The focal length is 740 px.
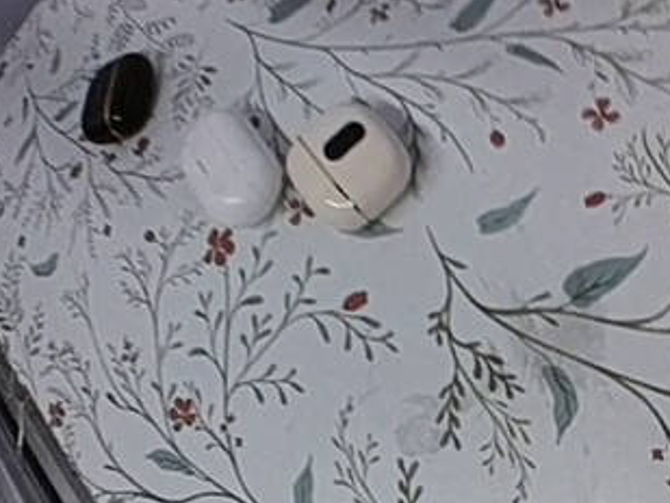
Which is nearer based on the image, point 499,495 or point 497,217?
point 499,495

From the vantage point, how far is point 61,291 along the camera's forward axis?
396 millimetres

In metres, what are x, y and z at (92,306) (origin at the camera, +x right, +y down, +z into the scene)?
(-0.129, 0.028, 0.377)

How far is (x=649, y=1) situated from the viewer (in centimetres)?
27.1

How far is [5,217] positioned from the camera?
0.46 metres

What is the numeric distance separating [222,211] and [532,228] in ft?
0.45

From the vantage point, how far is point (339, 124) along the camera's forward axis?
297mm

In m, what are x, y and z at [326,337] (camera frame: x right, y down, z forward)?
(-0.004, 0.034, 0.292)

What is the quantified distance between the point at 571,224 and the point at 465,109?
0.07m

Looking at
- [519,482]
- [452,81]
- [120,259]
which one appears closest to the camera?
[519,482]

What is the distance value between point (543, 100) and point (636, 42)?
4.5 centimetres

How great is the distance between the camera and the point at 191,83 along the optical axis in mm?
399

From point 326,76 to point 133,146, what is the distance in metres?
0.13

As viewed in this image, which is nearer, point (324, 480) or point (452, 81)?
point (324, 480)

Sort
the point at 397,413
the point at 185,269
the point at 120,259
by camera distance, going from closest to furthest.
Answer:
the point at 397,413
the point at 185,269
the point at 120,259

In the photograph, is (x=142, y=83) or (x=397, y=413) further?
(x=142, y=83)

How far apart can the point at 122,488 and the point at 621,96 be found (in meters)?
0.27

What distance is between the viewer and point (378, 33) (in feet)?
1.11

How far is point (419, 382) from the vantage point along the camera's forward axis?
264 millimetres

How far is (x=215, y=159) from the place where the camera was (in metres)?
0.33

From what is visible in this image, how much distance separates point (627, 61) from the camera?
266mm

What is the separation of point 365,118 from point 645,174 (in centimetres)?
11.1

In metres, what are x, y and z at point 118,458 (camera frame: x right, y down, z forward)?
(-0.104, 0.095, 0.331)
